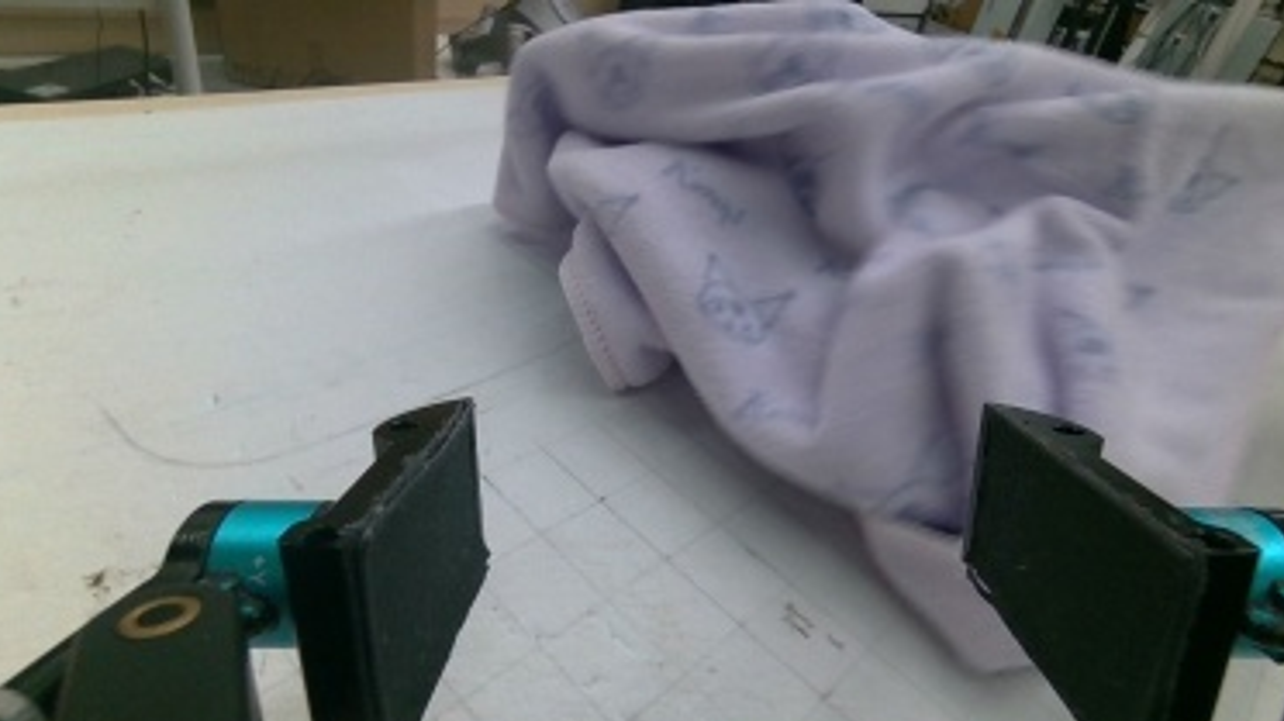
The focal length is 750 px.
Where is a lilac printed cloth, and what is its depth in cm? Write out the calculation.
Location: (878, 219)
Opposite edges: (562, 263), (1252, 405)
Apparent span = √((1252 − 562)² + (405 − 263)²) = 704 px
Actual span ≈ 18.2 cm
Depth = focal length × actual span / apparent span = 750 × 18.2 / 704 = 19.4 cm
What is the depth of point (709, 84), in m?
0.22
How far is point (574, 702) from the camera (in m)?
0.15
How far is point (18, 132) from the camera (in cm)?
28.6
